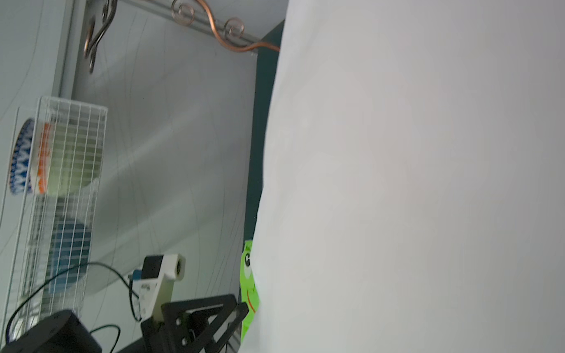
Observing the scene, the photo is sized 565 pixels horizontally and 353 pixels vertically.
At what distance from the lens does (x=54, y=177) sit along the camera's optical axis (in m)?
0.462

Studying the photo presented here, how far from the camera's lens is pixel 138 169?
69.5 centimetres

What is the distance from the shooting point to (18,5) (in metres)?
0.584

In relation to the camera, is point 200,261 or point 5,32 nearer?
point 5,32

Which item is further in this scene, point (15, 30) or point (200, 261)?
point (200, 261)

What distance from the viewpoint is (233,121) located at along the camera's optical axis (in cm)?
78.7

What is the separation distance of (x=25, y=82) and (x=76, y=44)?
0.118 m

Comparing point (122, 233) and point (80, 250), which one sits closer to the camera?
point (80, 250)

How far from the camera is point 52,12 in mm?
606

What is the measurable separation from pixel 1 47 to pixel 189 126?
0.355 meters

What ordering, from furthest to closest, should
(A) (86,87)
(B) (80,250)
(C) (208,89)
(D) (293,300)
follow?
(C) (208,89) > (A) (86,87) > (B) (80,250) > (D) (293,300)

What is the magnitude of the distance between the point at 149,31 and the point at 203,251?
52.8cm

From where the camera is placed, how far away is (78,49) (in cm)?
63.8

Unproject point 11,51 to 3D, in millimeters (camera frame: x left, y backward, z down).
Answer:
(518, -584, -225)

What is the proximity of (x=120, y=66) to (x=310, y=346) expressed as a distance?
0.698 meters

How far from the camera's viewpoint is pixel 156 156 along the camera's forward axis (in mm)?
710

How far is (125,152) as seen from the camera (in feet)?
2.231

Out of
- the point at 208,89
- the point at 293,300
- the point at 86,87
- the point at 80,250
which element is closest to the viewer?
the point at 293,300

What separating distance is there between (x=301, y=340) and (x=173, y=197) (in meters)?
0.715

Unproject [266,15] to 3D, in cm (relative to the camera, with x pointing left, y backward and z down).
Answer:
(3.7, -70.9, -38.4)

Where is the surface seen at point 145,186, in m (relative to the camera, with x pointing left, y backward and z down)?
(0.325, -0.704, 0.022)

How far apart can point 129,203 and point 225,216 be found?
0.753 feet

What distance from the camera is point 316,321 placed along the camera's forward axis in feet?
0.599
